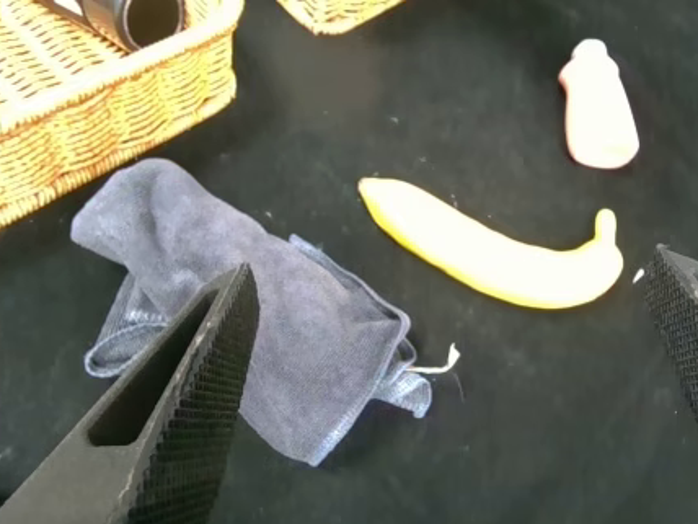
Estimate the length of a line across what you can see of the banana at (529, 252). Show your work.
Physical span ~ 15.6 cm
Endpoints: (387, 233), (621, 265)
Span in the image = sqrt((621 - 387)**2 + (265 - 233)**2) = 236 px
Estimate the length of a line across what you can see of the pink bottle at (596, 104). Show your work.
Physical span ~ 4.8 cm
Endpoints: (566, 112), (624, 98)
Span in the image = sqrt((624 - 566)**2 + (112 - 98)**2) = 60 px
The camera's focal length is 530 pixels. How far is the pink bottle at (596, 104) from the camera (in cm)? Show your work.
Depth = focal length * physical span / span in the image = 530 * 4.8 / 60 = 42.4 cm
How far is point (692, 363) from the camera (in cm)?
10.2
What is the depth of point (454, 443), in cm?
29.2
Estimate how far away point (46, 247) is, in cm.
27.1
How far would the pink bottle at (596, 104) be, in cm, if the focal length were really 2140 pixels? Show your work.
Depth = focal length * physical span / span in the image = 2140 * 4.8 / 60 = 171.2 cm
